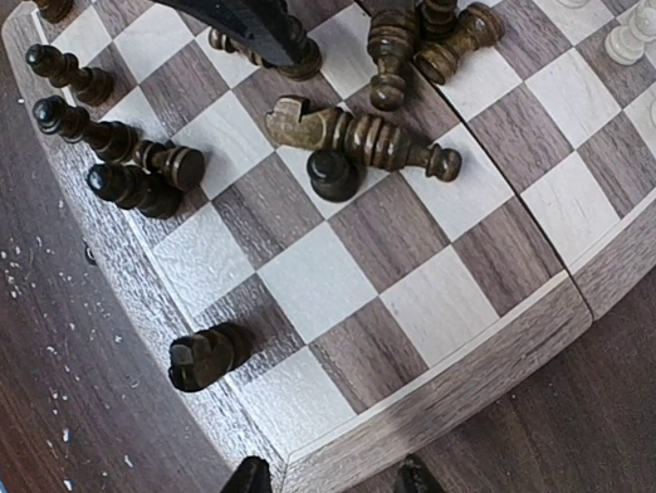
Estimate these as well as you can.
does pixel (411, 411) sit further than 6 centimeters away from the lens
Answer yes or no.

Yes

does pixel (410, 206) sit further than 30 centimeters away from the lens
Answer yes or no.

No

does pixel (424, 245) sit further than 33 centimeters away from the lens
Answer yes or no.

No

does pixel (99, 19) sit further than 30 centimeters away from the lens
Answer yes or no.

No

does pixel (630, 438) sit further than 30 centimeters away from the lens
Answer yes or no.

No

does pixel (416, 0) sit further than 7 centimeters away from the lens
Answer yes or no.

Yes

